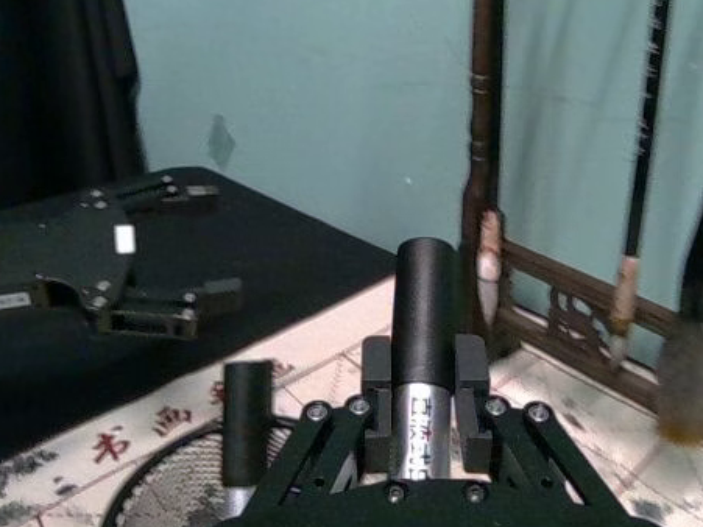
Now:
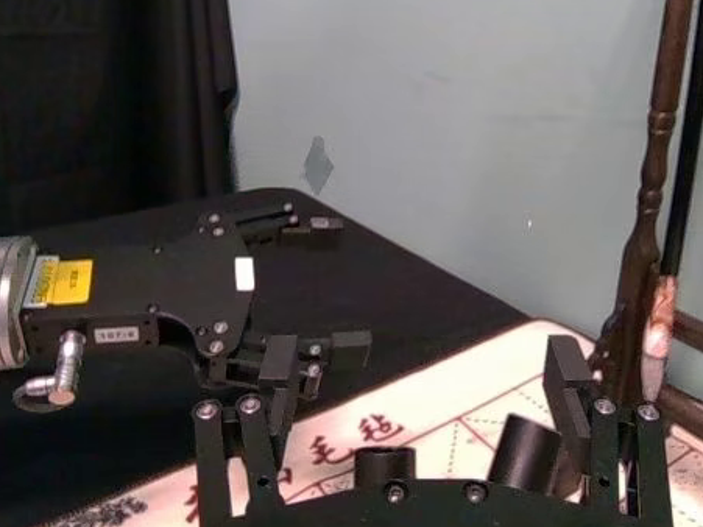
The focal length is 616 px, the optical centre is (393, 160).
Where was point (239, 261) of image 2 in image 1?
[119, 228]
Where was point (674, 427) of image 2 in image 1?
[526, 342]
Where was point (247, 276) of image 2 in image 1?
[127, 241]
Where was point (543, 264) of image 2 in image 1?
[422, 216]
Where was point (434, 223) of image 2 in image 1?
[328, 188]
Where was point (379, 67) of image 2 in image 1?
[268, 45]
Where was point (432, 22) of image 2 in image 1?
[311, 1]
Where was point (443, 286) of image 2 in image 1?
[338, 244]
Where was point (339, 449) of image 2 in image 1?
hidden
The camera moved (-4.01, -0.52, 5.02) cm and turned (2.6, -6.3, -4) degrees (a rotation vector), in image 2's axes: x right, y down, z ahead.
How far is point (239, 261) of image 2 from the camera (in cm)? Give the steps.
Match in image 1: (119, 228)
Lens distortion: small
Corrected for the turn = (119, 228) rotated by (-2.6, 6.3, 4) degrees = (191, 237)
Disparity in x = 191 - 239 = -48 px
Pixels from centre = 191 - 393 = -202 px
Depth = (focal length · move right - pixels from centre · move ahead) / disparity = (616 · (-4.01) - (-202) · 5.02) / (-48) = (-2470.16 - (-1014.04)) / (-48) = -1456.12 / (-48) = 30.3 cm
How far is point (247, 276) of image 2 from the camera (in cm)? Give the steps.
Match in image 1: (127, 241)
Lens distortion: small
Corrected for the turn = (127, 241) rotated by (-2.6, 6.3, 4) degrees = (197, 250)
Disparity in x = 197 - 247 = -50 px
Pixels from centre = 197 - 393 = -196 px
Depth = (focal length · move right - pixels from centre · move ahead) / disparity = (616 · (-4.01) - (-196) · 5.02) / (-50) = (-2470.16 - (-983.92)) / (-50) = -1486.24 / (-50) = 29.7 cm
